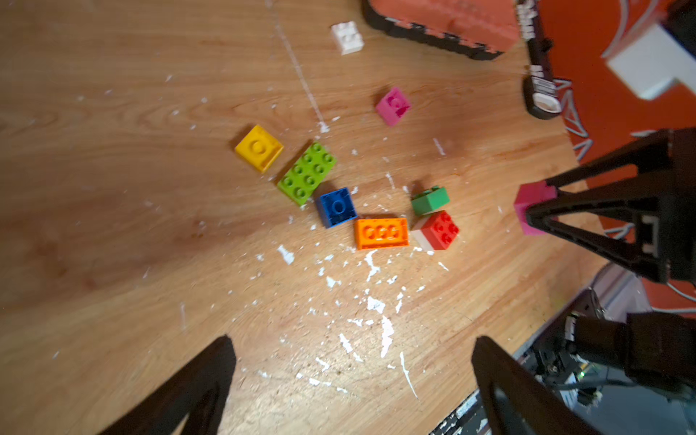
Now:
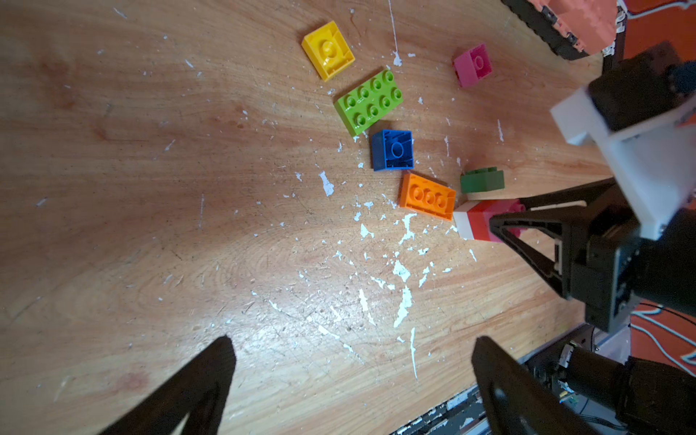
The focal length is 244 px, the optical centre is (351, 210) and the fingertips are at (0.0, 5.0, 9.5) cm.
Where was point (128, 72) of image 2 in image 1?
[102, 229]
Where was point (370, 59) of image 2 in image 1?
[299, 137]
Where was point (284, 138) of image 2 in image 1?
[239, 231]
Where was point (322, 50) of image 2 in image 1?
[253, 149]
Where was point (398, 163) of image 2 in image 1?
[342, 217]
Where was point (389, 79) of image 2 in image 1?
[318, 149]
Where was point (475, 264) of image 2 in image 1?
[448, 273]
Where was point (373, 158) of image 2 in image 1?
[322, 218]
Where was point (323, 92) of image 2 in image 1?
[264, 180]
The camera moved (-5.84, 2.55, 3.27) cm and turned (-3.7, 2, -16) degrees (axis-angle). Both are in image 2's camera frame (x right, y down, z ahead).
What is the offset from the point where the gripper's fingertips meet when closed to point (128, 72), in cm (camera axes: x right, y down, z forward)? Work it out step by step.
Same point in image 1: (102, 229)
Lens distortion: small, but non-square pixels can throw off triangulation
Estimated depth ≈ 14.8 cm
Right of the camera ≈ -13.6 cm
Down from the camera ≈ -7.9 cm
Offset = (right, down, depth) - fingertips = (-13.6, -7.9, 14.8) - (0.0, 5.0, 9.5) = (-13.6, -12.9, 5.3) cm
Between the fingers? no
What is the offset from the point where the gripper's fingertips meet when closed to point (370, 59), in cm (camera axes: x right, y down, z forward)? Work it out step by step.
Same point in image 1: (299, 137)
Lens distortion: small
Without the rotation = (299, 137) rotated by (3.7, -2, 16) degrees = (314, 106)
Disparity in x = 314 - 370 = -56 px
Pixels from centre = 314 - 351 = -37 px
Depth = (focal length * move right - pixels from centre * move ahead) / disparity = (244 * (-5.84) - (-37) * 3.27) / (-56) = (-1424.96 - (-120.99)) / (-56) = -1303.97 / (-56) = 23.3 cm
Right of the camera ≈ 1.8 cm
Down from the camera ≈ -13.5 cm
Offset = (right, down, depth) - fingertips = (1.8, -13.5, 23.3) - (0.0, 5.0, 9.5) = (1.8, -18.5, 13.8) cm
Between the fingers? no
